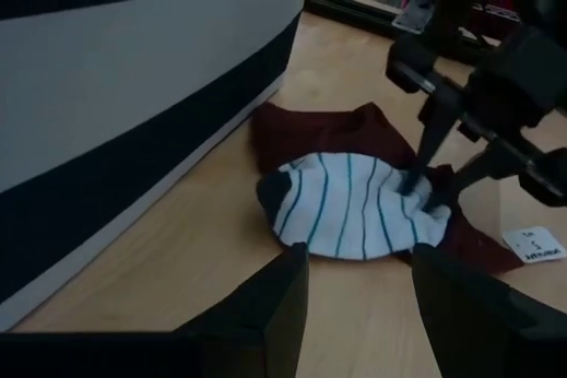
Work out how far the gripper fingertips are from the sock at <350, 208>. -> about 15.3 centimeters
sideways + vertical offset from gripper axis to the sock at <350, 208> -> 0.4 centimeters right; 3.9 centimeters down
